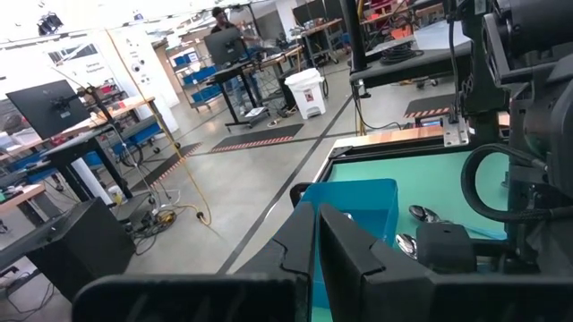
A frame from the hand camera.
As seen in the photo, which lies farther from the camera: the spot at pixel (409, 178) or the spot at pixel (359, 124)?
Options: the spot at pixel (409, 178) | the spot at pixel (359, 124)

the spot at pixel (359, 124)

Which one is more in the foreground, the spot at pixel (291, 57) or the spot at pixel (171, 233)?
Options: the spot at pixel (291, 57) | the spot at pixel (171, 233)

the spot at pixel (171, 233)

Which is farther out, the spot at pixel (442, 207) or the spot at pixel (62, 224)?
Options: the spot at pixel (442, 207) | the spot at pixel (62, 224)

the spot at pixel (62, 224)

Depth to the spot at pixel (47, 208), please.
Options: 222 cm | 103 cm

222 cm

